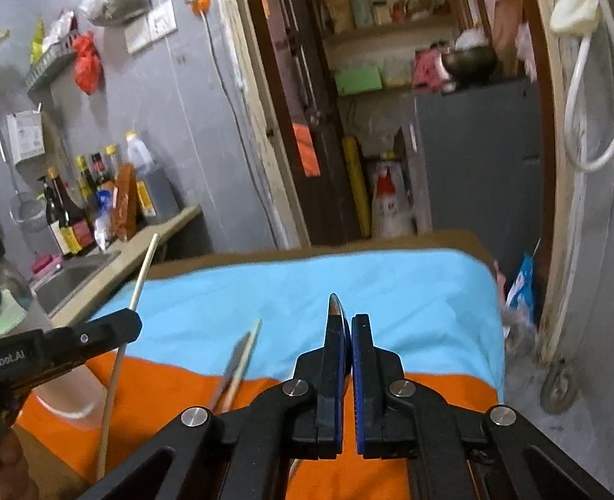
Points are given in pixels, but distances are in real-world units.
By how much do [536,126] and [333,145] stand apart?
926mm

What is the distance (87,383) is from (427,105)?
1.023 meters

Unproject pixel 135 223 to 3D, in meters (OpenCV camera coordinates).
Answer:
(-0.449, -0.065, 0.759)

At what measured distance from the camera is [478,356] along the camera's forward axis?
8.67 inches

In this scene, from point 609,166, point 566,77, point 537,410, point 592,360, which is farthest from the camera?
point 537,410

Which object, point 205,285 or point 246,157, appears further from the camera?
point 246,157

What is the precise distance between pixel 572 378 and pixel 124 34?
1.653 metres

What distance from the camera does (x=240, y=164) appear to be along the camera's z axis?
29.60 inches

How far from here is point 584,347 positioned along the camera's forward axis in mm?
688

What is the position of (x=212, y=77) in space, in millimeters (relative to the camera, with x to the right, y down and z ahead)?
(-229, -394, 655)

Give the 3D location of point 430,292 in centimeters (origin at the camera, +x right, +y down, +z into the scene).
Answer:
(10.9, 3.8, 27.3)

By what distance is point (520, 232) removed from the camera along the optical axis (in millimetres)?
1004

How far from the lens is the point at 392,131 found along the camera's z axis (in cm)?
172.9

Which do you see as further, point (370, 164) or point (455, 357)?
point (370, 164)

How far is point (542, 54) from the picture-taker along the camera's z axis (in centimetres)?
49.4

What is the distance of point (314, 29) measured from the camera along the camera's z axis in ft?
4.079

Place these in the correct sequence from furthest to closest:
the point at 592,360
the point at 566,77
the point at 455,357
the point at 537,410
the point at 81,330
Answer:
1. the point at 537,410
2. the point at 592,360
3. the point at 566,77
4. the point at 455,357
5. the point at 81,330

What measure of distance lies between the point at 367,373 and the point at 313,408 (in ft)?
0.061

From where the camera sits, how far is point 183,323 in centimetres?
33.6

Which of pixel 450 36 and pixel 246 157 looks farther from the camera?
pixel 450 36

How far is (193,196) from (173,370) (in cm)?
62.3

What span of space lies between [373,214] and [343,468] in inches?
64.30

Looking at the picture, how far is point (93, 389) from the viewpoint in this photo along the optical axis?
0.802 ft
